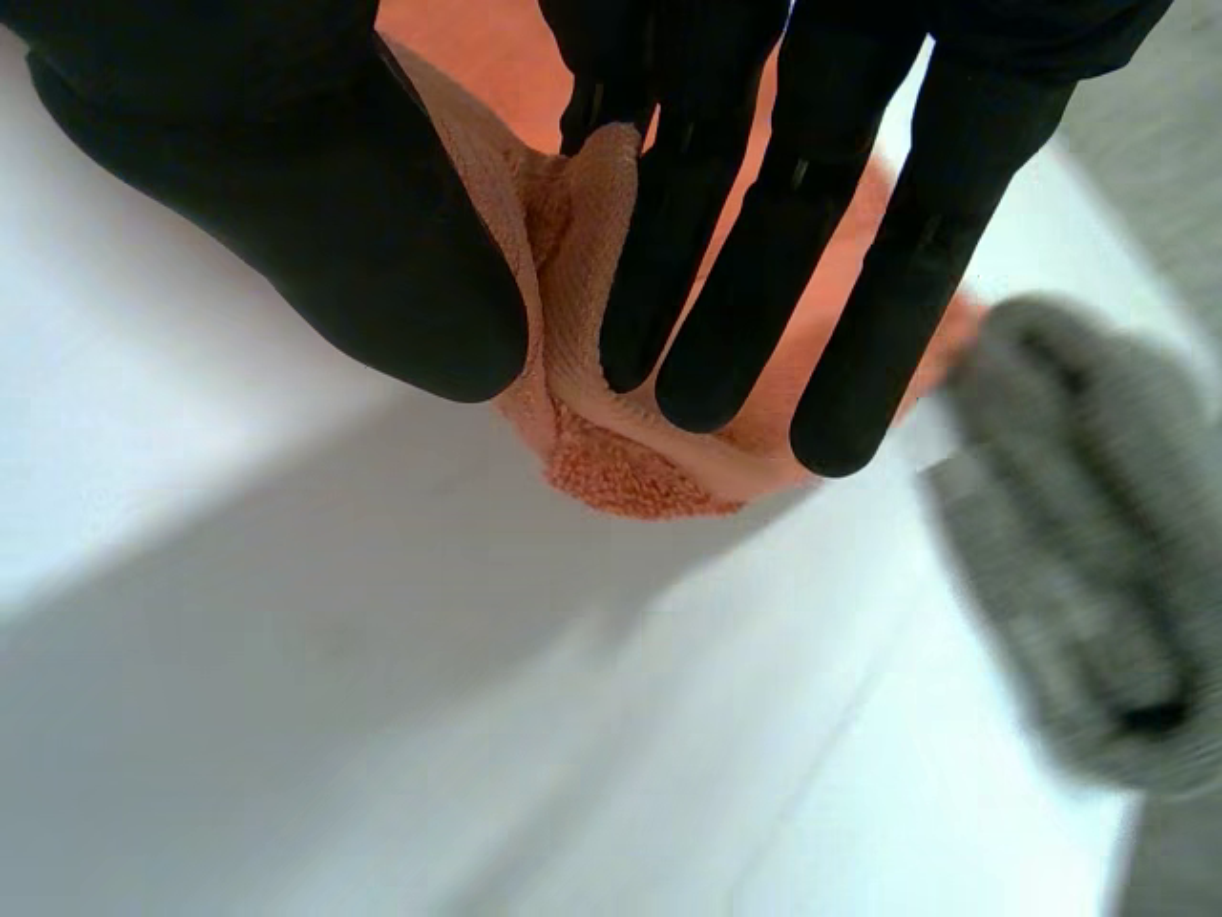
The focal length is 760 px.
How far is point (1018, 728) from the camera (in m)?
0.284
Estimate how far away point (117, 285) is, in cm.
18.3
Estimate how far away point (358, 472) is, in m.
0.195
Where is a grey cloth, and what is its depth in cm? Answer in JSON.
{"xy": [1079, 501], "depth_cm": 28.5}
